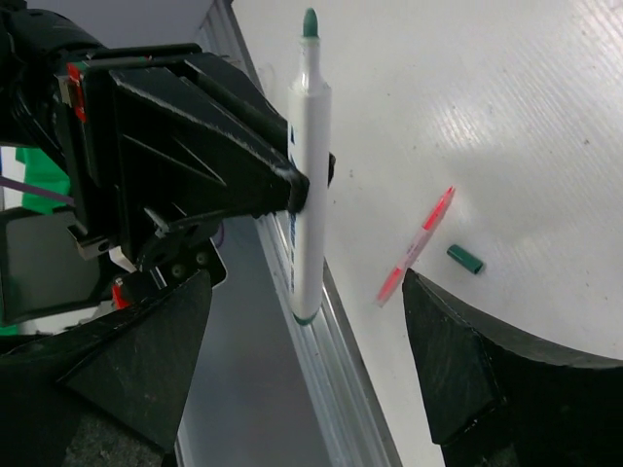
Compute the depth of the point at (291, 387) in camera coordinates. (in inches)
20.2
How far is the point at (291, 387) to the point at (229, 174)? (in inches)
17.4
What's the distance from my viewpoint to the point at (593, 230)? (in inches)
10.5
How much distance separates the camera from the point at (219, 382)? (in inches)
25.8
